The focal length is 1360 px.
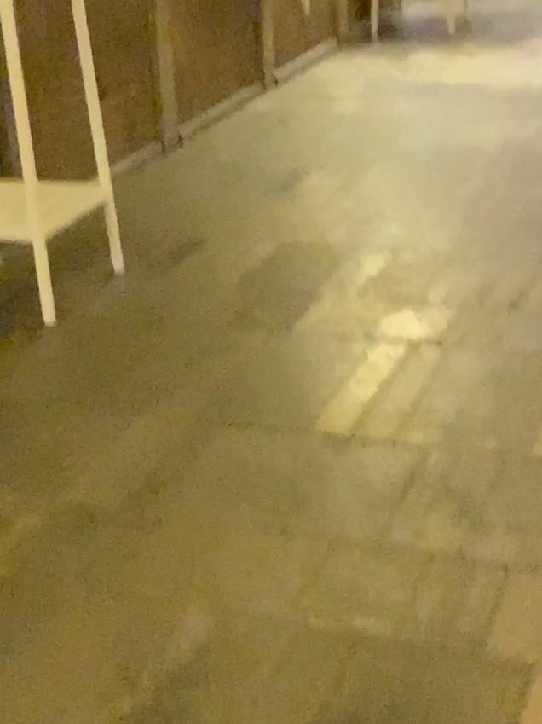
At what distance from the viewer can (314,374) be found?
3.48 meters

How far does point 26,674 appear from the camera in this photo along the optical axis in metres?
2.30

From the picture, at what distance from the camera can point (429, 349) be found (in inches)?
140

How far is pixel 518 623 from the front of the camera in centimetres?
241

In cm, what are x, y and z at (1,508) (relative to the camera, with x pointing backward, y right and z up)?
(-290, -58, -31)

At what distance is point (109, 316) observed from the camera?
13.1 feet

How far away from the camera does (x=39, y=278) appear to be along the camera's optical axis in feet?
12.7

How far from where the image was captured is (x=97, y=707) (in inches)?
86.8

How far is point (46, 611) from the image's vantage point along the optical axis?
8.17ft

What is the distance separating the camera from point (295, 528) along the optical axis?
2.77 meters
